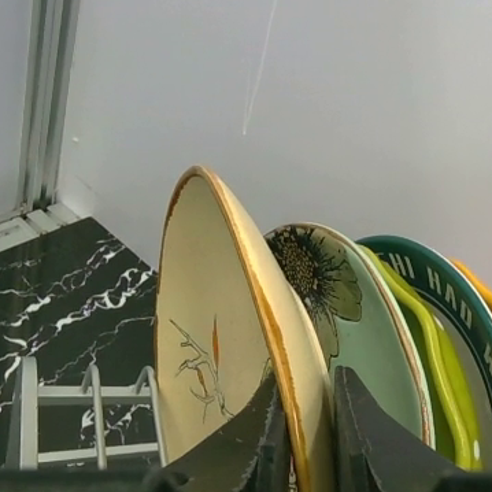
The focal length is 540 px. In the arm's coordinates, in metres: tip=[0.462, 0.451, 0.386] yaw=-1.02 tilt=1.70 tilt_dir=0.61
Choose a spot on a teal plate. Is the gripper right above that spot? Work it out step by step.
Teal plate: at (426, 269)
Where the gripper would land: below the picture
Offset right in the picture: about 0.060 m
Offset up in the picture: about 0.092 m
Picture right, in the arm's axes = (cos(yaw), sin(yaw)) = (cos(-1.02), sin(-1.02)) = (0.523, -0.852)
Picture up, in the arm's axes = (-sin(yaw), cos(yaw)) = (0.852, 0.523)
Move = offset right * picture right + offset up * picture up = 0.060 * (0.523, -0.852) + 0.092 * (0.852, 0.523) = (0.110, -0.003) m
Goal = tip + move = (0.462, 0.451) + (0.110, -0.003) = (0.572, 0.448) m
Length of the move = sqrt(0.110^2 + (-0.003)^2) = 0.110 m
Lined up (within 0.02 m)? 0.110 >= 0.02, so no
